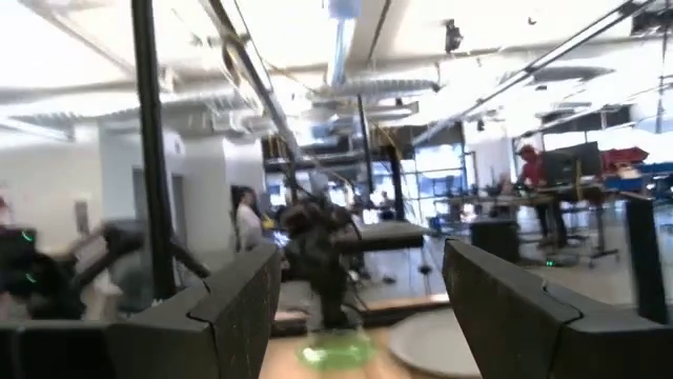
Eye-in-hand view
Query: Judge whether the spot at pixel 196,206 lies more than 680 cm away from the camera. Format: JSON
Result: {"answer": false}
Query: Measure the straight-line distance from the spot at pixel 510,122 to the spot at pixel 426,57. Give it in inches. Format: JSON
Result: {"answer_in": 71.9}
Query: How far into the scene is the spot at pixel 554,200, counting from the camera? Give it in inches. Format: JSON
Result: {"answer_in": 165.2}
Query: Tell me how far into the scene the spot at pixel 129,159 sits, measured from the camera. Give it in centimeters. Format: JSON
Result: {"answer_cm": 435.5}
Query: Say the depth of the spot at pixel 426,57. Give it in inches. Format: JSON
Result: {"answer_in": 180.6}
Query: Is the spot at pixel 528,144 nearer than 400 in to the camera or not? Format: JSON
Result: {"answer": true}
